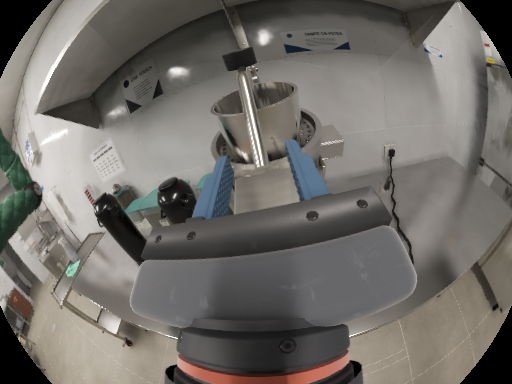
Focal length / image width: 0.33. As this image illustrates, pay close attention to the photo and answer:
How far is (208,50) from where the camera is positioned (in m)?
0.494

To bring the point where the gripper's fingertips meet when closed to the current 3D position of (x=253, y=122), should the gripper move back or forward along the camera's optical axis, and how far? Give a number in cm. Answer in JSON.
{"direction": "forward", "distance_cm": 2.1}

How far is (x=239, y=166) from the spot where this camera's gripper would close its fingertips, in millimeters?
213

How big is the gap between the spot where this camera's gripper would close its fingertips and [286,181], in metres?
0.179

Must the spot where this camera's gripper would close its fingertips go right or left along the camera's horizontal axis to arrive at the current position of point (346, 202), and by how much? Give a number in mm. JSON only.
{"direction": "right", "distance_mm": 33}

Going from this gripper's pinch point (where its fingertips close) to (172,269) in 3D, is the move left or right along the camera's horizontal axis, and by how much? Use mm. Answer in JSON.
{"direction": "left", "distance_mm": 34}

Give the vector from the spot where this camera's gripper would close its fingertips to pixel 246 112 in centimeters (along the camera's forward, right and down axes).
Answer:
(2.3, -1.2, -5.7)

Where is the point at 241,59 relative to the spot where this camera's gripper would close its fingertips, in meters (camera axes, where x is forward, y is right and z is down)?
(0.045, -0.023, -0.164)

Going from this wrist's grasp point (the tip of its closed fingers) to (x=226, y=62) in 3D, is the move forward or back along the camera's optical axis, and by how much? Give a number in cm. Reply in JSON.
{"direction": "forward", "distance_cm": 5.4}

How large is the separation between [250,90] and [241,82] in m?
0.017

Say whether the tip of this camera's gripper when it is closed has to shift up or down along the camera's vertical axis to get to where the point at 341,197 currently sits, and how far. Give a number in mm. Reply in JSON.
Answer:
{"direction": "down", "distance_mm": 33}

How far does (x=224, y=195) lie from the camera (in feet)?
0.395

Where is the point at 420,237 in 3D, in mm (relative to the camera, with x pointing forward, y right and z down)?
(379, 584, 161)

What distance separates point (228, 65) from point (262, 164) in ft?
0.585

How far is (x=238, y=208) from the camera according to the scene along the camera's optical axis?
309 mm

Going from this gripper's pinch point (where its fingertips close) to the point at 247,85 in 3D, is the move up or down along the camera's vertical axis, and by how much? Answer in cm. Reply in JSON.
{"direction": "up", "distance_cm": 9.6}

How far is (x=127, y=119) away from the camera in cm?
64.0

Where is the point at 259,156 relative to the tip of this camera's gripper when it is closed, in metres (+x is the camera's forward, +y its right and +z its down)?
(0.019, 0.002, -0.005)

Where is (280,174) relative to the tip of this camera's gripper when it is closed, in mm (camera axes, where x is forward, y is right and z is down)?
(184, 47, -4)
